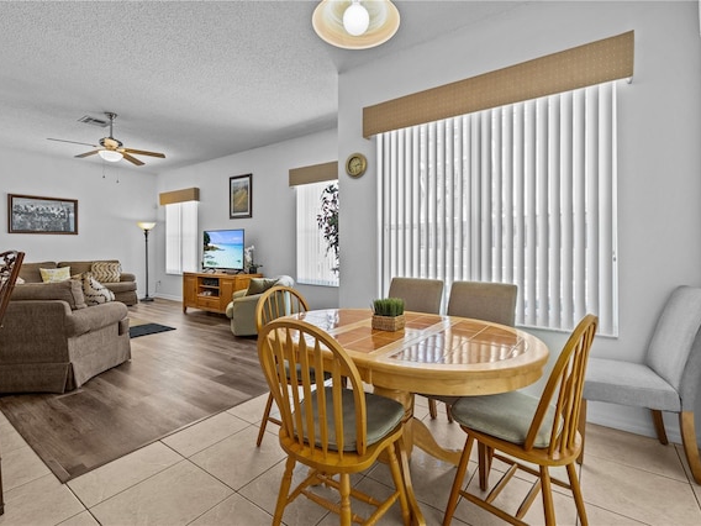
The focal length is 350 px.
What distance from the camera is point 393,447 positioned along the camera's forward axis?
140 centimetres

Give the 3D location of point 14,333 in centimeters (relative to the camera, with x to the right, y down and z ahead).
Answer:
(-257, 54, 277)

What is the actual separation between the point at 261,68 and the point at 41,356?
308 centimetres

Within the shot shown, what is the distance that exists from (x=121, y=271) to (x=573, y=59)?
326 inches

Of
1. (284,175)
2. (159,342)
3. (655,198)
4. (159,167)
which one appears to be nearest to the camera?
(655,198)

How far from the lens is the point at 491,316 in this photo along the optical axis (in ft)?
7.40

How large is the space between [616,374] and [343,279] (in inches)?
88.2

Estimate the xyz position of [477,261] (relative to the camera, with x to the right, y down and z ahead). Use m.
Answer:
(0.98, -0.01, 2.73)

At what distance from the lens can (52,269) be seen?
6246 mm

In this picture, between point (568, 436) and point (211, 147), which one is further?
point (211, 147)

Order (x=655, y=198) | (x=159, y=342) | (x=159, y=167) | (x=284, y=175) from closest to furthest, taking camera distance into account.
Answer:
(x=655, y=198), (x=159, y=342), (x=284, y=175), (x=159, y=167)

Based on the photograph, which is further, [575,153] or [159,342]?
[159,342]

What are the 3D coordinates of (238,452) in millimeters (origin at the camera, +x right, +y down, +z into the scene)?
(-633, 1076, 2024)

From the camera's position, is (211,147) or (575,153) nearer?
(575,153)

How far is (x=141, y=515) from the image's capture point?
5.10 feet

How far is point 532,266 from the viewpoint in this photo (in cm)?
249

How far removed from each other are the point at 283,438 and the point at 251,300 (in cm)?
324

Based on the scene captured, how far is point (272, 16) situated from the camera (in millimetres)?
2618

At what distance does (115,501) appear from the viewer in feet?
5.36

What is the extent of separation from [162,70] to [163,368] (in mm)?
2862

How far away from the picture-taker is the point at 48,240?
21.8 feet

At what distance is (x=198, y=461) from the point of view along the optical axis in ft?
6.38

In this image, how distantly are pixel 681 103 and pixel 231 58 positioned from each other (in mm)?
3359
